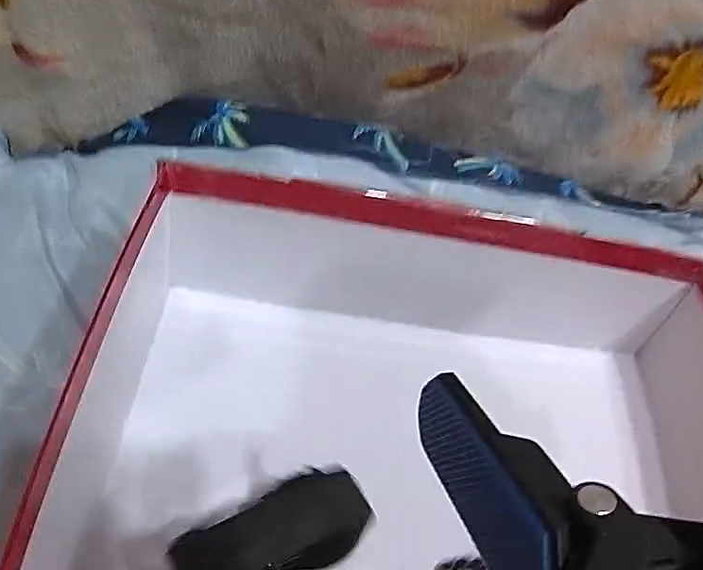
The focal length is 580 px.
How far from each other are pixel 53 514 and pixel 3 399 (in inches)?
4.61

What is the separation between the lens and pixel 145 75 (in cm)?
35.5

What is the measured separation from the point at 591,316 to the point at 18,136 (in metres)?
0.430

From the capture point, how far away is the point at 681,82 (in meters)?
0.358

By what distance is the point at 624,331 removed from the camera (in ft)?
1.154

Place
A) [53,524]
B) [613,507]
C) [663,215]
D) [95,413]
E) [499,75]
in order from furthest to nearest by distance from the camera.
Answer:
[663,215] → [499,75] → [95,413] → [53,524] → [613,507]

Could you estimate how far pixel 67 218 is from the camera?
33.2 centimetres

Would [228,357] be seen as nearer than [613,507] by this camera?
No

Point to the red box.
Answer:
(430, 209)

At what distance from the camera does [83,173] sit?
1.150 ft

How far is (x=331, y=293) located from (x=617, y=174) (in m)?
0.274

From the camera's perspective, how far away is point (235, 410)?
0.944 feet

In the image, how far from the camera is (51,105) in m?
0.363

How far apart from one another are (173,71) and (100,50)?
52 millimetres

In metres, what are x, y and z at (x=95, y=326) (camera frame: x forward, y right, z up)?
(0.198, -0.092, -0.016)

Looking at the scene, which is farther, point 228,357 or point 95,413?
point 228,357

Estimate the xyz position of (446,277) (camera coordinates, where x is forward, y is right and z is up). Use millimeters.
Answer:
(314, 52, 3)

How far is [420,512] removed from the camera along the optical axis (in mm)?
274
